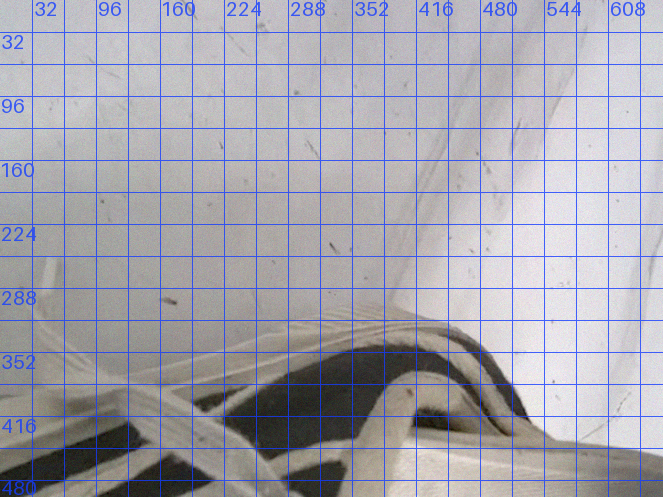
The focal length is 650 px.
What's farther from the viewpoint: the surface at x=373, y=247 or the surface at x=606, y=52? The surface at x=606, y=52
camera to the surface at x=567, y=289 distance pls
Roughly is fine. 29 centimetres
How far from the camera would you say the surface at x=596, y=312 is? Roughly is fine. 30 centimetres
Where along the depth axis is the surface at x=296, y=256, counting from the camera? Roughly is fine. 21 centimetres
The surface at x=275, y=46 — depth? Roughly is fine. 22 centimetres
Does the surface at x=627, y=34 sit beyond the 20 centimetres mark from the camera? Yes
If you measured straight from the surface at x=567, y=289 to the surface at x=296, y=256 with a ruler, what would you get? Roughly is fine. 14 centimetres
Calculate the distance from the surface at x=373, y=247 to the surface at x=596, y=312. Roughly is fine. 13 centimetres
